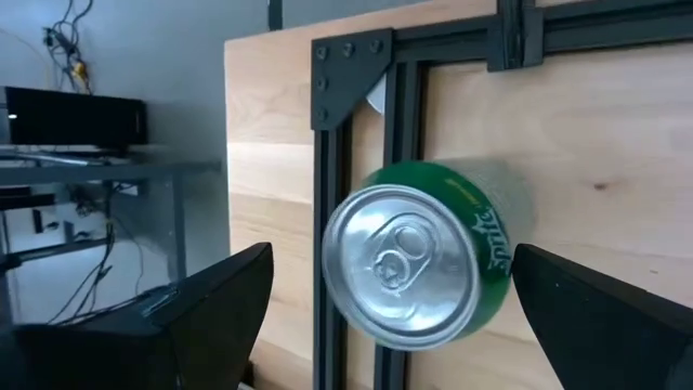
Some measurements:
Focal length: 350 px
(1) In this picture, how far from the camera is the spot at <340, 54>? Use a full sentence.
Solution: In this image, the depth of the spot at <340, 54> is roughly 233 millimeters.
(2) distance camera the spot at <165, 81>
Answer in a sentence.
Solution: The camera's distance to the spot at <165, 81> comes out to 1730 millimeters.
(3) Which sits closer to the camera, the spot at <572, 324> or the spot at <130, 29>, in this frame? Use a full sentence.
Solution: Between the spot at <572, 324> and the spot at <130, 29>, the lens is nearest to the spot at <572, 324>.
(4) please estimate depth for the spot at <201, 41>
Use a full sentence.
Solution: The range from the camera to the spot at <201, 41> is 1546 millimeters.
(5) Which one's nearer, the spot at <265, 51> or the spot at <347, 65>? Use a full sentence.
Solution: In the comparison between the spot at <265, 51> and the spot at <347, 65>, the closer to the camera is the spot at <347, 65>.
